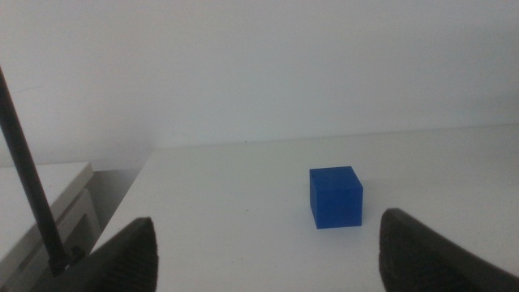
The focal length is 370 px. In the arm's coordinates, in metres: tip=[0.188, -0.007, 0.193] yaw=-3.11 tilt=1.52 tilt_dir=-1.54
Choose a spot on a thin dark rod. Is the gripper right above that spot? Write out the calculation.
Thin dark rod: at (29, 175)
Spot straight below the gripper: below the image
Offset right in the image ≈ -0.275 m
Offset up in the image ≈ 0.283 m
Image right, in the arm's axes = (cos(yaw), sin(yaw)) = (cos(-3.11), sin(-3.11)) = (-1.000, -0.032)
Image up, in the arm's axes = (-sin(yaw), cos(yaw)) = (0.032, -1.000)
Move = offset right × image right + offset up × image up = -0.275 × (-1.000, -0.032) + 0.283 × (0.032, -1.000) = (0.284, -0.274) m
Goal = tip + move = (0.188, -0.007) + (0.284, -0.274) = (0.472, -0.281) m
Distance to move = √(0.284² + (-0.274)²) = 0.395 m
Lined up (within 0.02 m)? 0.395 ≥ 0.02, so no
